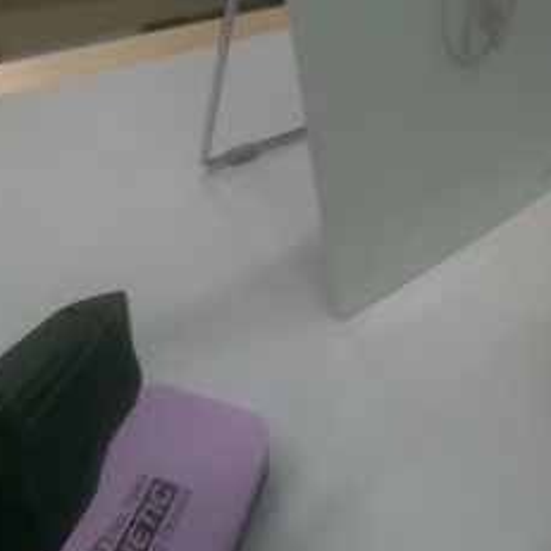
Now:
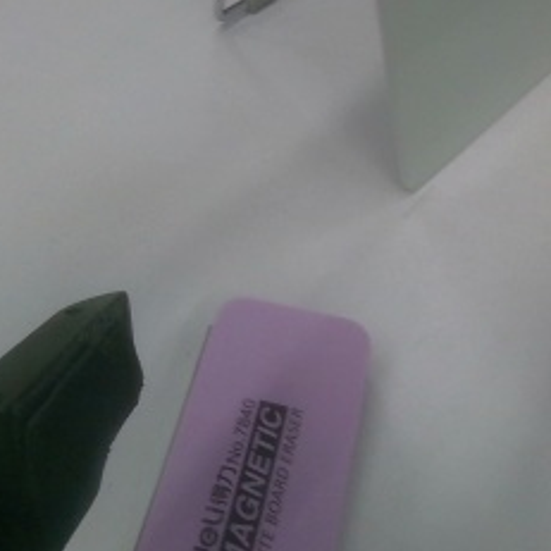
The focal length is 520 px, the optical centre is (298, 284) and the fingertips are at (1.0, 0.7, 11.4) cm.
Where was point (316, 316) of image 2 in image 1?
[225, 406]
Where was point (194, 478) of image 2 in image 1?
[73, 544]
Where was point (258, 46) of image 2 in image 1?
[235, 191]
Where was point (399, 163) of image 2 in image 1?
[332, 291]
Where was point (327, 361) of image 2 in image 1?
[227, 448]
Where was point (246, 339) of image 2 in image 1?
[156, 419]
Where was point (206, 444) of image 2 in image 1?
[94, 512]
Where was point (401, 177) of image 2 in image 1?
[335, 305]
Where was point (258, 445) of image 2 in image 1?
[141, 520]
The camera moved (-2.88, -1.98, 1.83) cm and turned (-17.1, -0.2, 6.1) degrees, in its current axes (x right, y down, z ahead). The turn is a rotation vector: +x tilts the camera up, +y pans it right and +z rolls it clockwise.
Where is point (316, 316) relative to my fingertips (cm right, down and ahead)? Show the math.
In image 1: (225, 406)
Lens distortion: small
With the camera's turn undone = (225, 406) rotated by (17.1, 0.2, -6.1) degrees = (234, 256)
Parallax in x = 234 - 316 = -82 px
Pixels from centre = 234 - 298 = -64 px
Depth = (focal length · move right - pixels from centre · move ahead) / parallax = (520 · (-2.88) - (-64) · 1.83) / (-82) = (-1497.6 - (-117.12)) / (-82) = -1380.48 / (-82) = 16.8 cm
Right of the camera = (x - centre x) · depth / focal length = (316 - 298) · 16.8 / 520 = 0.6 cm
Down from the camera = (y - centre y) · depth / focal length = (316 - 284) · 16.8 / 520 = 1.0 cm
From the fingertips = (right, down, depth) - fingertips = (0.6, 1.0, 16.8) - (1.0, 0.7, 11.4) = (-0.4, 0.3, 5.4) cm
Between the fingers? no
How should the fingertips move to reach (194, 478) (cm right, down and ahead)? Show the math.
In image 1: (73, 544)
Lens distortion: small
With the camera's turn undone = (73, 544) rotated by (17.1, 0.2, -6.1) degrees = (115, 390)
Parallax in y = 390 - 478 = -88 px
Pixels from centre = 390 - 284 = 106 px
Depth = (focal length · move down - pixels from centre · move ahead) / parallax = (520 · (-1.98) - 106 · 1.83) / (-88) = (-1029.6 - 193.98) / (-88) = -1223.58 / (-88) = 13.9 cm
Right of the camera = (x - centre x) · depth / focal length = (194 - 298) · 13.9 / 520 = -2.8 cm
Down from the camera = (y - centre y) · depth / focal length = (478 - 284) · 13.9 / 520 = 5.2 cm
From the fingertips = (right, down, depth) - fingertips = (-2.8, 5.2, 13.9) - (1.0, 0.7, 11.4) = (-3.8, 4.5, 2.5) cm
Between the fingers? no
